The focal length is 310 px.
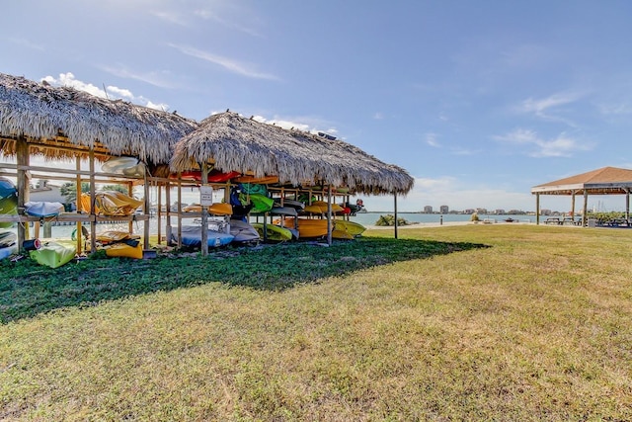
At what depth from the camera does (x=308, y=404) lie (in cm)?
172

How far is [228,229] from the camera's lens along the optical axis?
7.74m

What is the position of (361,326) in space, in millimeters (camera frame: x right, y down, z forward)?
(419, 1055, 2791)

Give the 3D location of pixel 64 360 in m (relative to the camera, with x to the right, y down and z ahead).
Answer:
(-1.76, 1.04, 2.14)

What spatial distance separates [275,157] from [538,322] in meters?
5.81

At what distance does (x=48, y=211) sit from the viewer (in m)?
5.61

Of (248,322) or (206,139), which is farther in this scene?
(206,139)

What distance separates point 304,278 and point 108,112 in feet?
18.6

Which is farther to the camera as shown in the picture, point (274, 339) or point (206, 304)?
point (206, 304)

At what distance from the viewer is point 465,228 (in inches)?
651

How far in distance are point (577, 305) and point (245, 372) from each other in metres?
3.76

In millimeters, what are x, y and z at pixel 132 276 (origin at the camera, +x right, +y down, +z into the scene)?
(-2726, 970, 4547)

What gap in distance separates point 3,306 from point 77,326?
48.1 inches

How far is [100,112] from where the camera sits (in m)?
6.40

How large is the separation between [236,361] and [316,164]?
20.7 ft

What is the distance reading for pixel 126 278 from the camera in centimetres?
443

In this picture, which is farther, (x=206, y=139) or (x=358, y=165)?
(x=358, y=165)

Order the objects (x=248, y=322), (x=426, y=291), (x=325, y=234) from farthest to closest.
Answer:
(x=325, y=234)
(x=426, y=291)
(x=248, y=322)

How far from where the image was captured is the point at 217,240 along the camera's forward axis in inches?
286

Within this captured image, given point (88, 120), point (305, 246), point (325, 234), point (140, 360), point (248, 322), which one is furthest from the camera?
point (325, 234)

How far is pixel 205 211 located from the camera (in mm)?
6566

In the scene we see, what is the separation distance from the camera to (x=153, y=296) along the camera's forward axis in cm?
358

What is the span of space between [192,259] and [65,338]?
3652 mm
